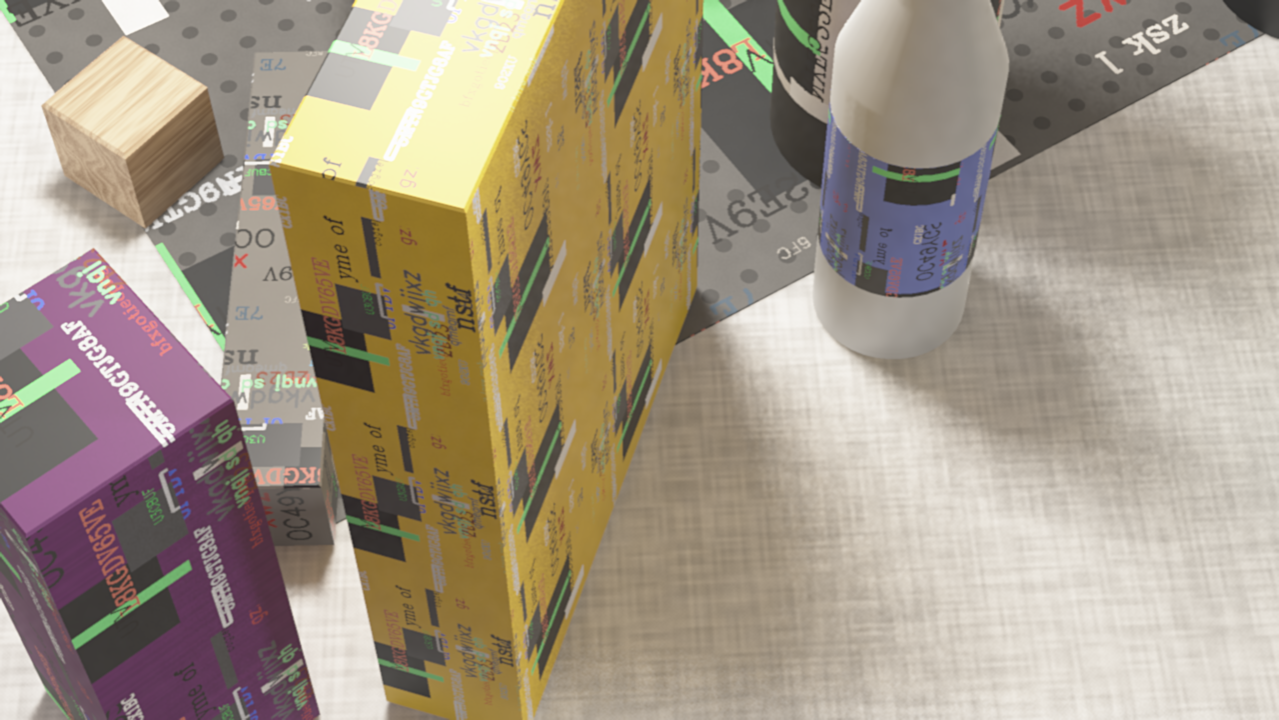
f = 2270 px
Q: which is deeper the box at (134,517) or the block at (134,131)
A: block
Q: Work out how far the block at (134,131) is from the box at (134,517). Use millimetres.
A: 288
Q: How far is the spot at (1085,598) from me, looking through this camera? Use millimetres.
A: 818
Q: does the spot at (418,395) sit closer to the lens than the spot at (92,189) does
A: Yes.
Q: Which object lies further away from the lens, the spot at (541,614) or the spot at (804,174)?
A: spot at (804,174)
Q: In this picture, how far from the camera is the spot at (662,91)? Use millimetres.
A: 737
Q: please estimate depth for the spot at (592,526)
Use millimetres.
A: 807
